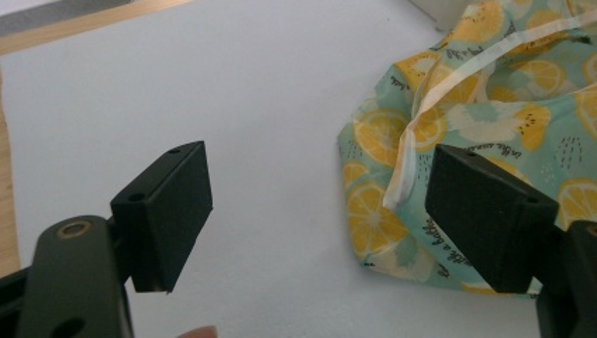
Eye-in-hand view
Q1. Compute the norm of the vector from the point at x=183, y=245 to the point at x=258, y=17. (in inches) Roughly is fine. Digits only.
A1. 12

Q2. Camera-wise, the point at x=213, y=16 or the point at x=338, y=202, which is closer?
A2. point at x=338, y=202

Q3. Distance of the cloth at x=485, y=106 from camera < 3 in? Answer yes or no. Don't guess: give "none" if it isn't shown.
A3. no

